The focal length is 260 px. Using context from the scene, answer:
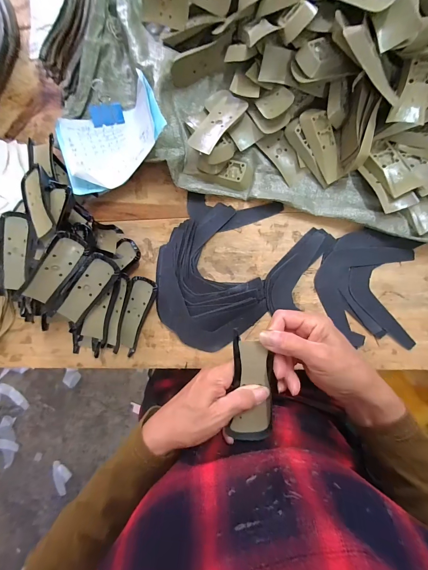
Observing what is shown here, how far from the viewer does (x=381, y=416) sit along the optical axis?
25.5cm

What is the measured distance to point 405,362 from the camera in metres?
0.36

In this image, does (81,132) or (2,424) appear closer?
(81,132)

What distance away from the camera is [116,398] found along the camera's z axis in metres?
1.11

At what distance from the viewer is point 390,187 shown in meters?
0.35

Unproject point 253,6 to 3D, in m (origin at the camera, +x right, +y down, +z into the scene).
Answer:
(0.056, -0.392, 0.362)

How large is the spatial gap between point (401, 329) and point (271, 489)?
298 millimetres

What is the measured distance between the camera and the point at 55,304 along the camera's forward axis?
1.152ft

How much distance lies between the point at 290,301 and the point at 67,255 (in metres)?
0.31

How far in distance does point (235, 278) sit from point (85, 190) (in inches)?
10.55

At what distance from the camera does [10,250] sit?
357 mm

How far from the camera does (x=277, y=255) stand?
39.3 cm

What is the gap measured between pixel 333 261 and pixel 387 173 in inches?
5.44

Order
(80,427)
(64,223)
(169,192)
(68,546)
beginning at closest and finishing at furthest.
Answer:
(68,546) → (64,223) → (169,192) → (80,427)

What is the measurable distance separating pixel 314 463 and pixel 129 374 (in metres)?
1.04

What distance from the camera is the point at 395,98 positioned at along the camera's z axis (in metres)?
0.33

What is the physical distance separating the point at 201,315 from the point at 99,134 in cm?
34.4

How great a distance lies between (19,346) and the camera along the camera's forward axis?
414mm

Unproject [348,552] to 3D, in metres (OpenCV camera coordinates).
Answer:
(0.077, 0.153, 0.148)

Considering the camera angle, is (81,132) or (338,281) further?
(81,132)

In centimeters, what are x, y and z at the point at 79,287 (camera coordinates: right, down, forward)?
(-18.3, 0.3, 35.1)

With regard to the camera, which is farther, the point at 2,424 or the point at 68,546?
the point at 2,424

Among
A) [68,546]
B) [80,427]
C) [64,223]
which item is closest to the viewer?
[68,546]
